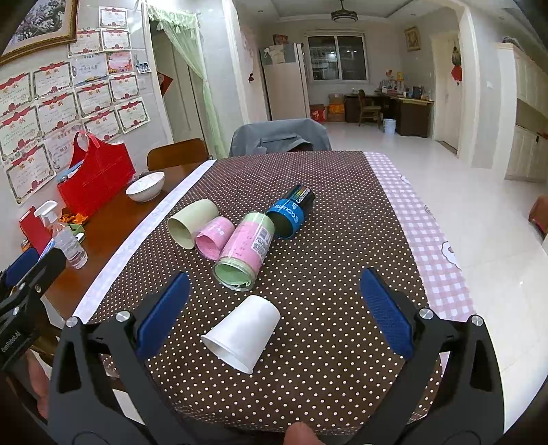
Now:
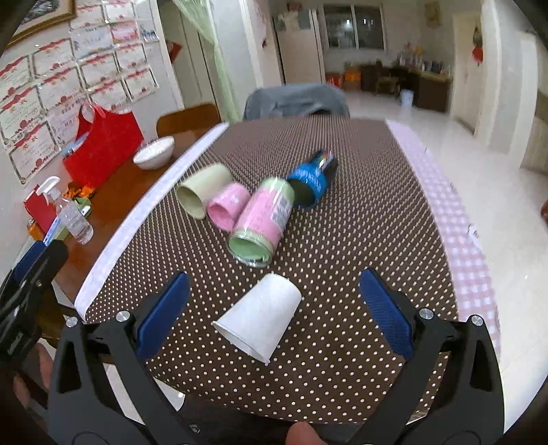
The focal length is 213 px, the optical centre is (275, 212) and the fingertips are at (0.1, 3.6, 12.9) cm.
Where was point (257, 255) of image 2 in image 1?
[240, 280]
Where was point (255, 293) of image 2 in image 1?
[238, 311]
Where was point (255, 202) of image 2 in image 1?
[238, 234]
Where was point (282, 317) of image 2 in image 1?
[263, 332]
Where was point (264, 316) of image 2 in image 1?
[247, 331]
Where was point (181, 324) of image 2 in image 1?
[173, 342]
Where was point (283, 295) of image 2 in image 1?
[265, 313]
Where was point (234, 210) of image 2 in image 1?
[220, 241]
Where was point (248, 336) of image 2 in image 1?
[234, 348]
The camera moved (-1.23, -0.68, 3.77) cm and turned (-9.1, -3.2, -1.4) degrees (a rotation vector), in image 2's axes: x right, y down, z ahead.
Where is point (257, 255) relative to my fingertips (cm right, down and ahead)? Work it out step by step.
In image 1: (240, 280)
Lens distortion: too large to triangulate
Estimated depth: about 30.6 cm
Right of the camera = (x - centre x) * depth / focal length = (257 - 275) * 30.6 / 213 = -2.6 cm
Down from the camera = (y - centre y) * depth / focal length = (255 - 212) * 30.6 / 213 = 6.2 cm
Offset = (right, down, depth) - fingertips = (-2.6, 6.2, 30.6) - (0.1, 3.6, 12.9) = (-2.7, 2.6, 17.7) cm
Between the fingers? no
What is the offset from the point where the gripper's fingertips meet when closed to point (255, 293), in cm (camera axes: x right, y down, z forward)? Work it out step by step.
In image 1: (238, 311)
Lens distortion: too large to triangulate
Estimated depth: about 21.8 cm
Right of the camera: about -2.2 cm
Down from the camera: about 8.8 cm
Offset = (right, down, depth) - fingertips = (-2.2, 8.8, 21.8) - (0.1, 3.6, 12.9) = (-2.3, 5.2, 8.9) cm
Between the fingers? no
